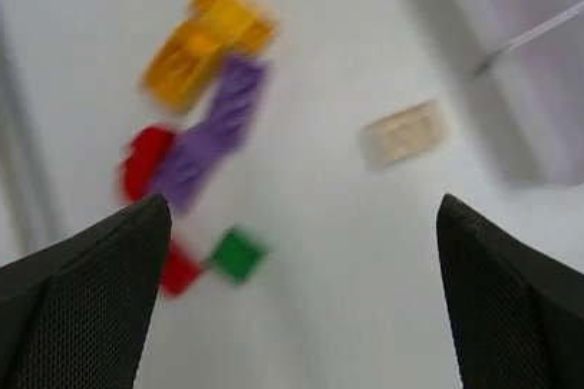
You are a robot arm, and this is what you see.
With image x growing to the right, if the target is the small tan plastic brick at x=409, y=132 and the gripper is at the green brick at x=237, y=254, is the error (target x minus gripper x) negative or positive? positive
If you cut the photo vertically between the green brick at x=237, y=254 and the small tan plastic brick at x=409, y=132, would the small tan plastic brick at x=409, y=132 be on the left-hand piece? no
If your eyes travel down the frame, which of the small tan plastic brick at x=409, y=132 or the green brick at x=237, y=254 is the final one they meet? the green brick
